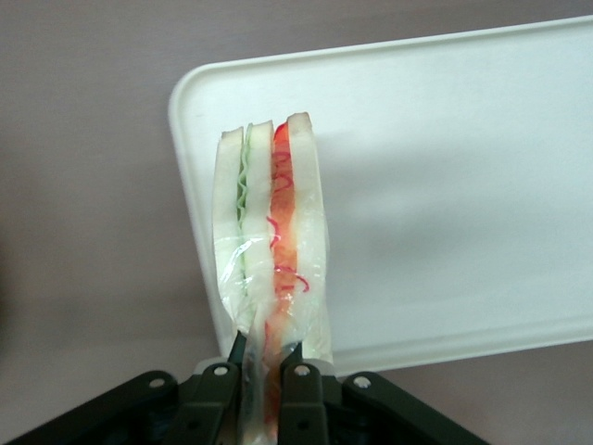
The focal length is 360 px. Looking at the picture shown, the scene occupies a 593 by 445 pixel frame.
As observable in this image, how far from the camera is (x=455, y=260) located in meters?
0.30

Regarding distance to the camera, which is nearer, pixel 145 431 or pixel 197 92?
pixel 145 431

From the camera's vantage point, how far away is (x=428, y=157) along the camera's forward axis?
10.72 inches

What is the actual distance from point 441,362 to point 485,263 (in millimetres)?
102

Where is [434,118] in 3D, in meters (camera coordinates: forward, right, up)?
(0.264, 0.100, 0.080)

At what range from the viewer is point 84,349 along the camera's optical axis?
312 millimetres

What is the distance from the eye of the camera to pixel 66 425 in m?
0.09

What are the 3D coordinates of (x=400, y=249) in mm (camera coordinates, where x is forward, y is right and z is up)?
(294, 83, -18)

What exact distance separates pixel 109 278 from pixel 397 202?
24.1 centimetres

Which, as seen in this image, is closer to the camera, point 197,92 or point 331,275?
point 197,92

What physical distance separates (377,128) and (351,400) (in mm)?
206

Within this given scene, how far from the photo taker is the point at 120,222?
0.920 ft

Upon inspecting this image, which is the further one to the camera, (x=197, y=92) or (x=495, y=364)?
(x=495, y=364)

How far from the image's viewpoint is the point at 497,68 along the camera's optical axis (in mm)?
256

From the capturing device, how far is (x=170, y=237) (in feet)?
0.94

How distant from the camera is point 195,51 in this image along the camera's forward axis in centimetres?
24.7

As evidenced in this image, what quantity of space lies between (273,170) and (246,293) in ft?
0.17

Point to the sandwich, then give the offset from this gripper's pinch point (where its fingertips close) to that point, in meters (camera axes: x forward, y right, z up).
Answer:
(271, 232), offset (-0.025, 0.001, 0.051)
